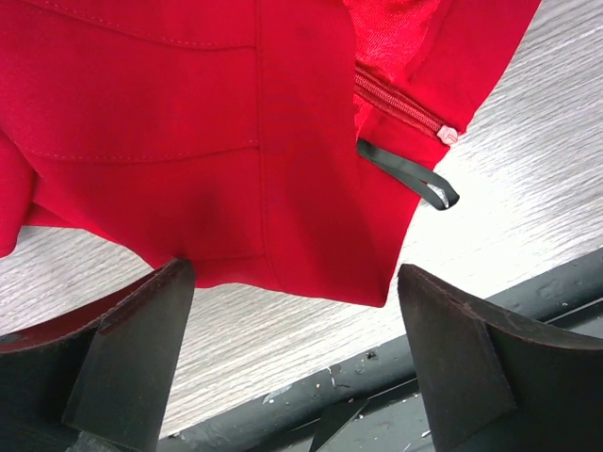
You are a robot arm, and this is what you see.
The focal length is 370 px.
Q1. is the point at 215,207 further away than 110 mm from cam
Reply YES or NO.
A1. YES

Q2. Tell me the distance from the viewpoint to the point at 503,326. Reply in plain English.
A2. Its depth is about 84 mm.

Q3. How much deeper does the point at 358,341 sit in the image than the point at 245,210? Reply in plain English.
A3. Something like 64 mm.

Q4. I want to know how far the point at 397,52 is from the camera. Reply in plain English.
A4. Its depth is about 175 mm.

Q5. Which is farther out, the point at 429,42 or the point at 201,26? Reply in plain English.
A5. The point at 429,42 sits farther back.

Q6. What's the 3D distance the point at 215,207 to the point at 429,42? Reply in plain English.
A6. Somewhere around 128 mm.

